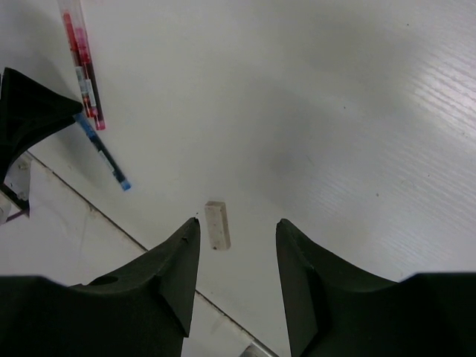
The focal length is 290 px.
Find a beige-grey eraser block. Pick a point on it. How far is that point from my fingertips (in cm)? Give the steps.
Where the fingertips would meet: at (237, 224), depth ≈ 14.9 cm
Beige-grey eraser block: at (216, 224), depth ≈ 31.3 cm
Ahead = object depth - fingertip depth = 31.3 - 14.9 = 16.4 cm
Right of the fingertips ≈ -2.6 cm
Down from the fingertips ≈ 2.4 cm
Straight-line distance = sqrt(ahead^2 + right^2 + down^2) = sqrt(16.4^2 + (-2.6)^2 + 2.4^2) = 16.8 cm
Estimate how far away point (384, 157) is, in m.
0.228
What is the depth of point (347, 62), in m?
0.218
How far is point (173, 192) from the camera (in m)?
0.337
